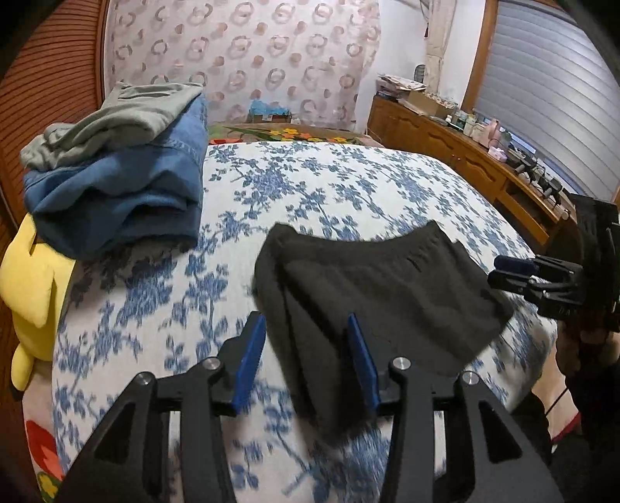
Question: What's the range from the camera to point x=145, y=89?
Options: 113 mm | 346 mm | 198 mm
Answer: 198 mm

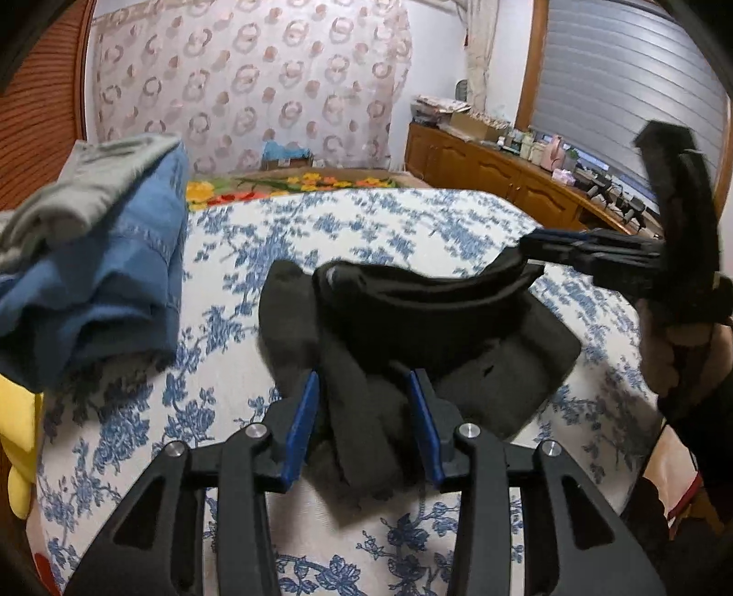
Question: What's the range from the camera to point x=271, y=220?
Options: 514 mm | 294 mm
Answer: 294 mm

